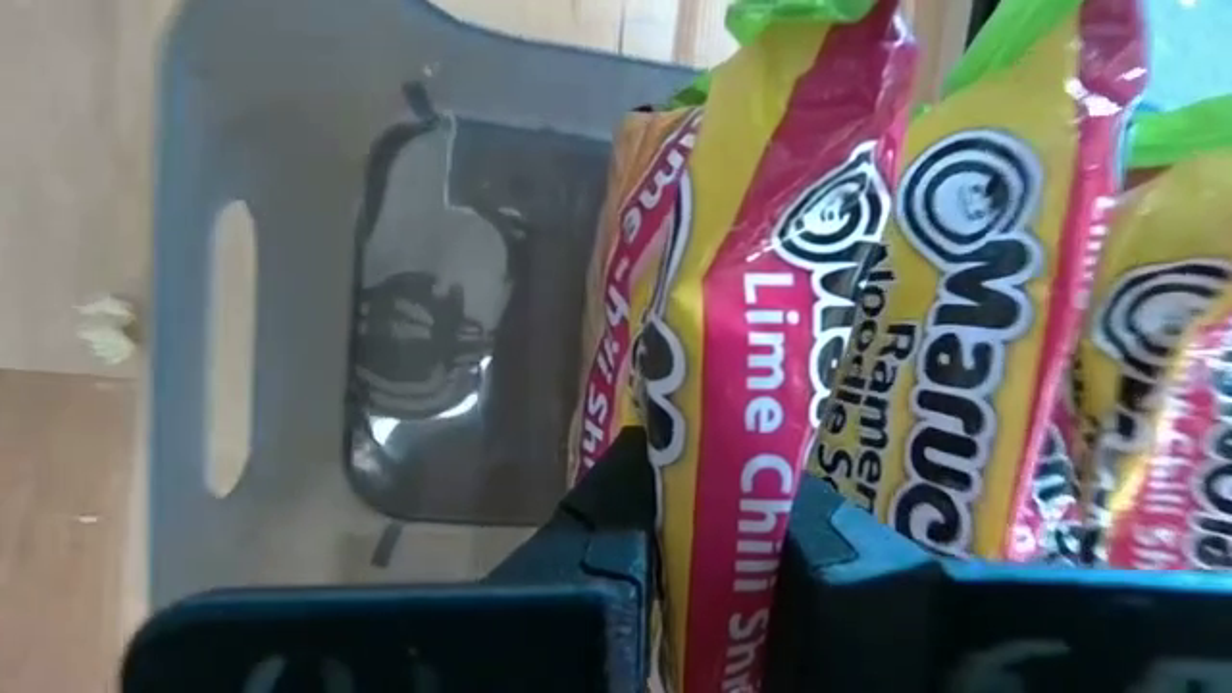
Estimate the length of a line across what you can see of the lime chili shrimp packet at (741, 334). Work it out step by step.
Physical size ~ 2.1 cm
Edge pixels: (651, 310), (839, 360)
Size in the image = sqrt((839 - 651)**2 + (360 - 310)**2) = 195 px
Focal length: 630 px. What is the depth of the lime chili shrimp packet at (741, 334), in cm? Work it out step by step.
Distance from the camera = focal length * physical size / size in the image = 630 * 2.1 / 195 = 6.8 cm
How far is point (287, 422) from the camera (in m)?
0.181
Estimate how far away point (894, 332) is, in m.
0.089
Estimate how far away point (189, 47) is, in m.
0.163
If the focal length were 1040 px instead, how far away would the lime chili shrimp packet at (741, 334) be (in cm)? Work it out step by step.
Distance from the camera = focal length * physical size / size in the image = 1040 * 2.1 / 195 = 11.2 cm
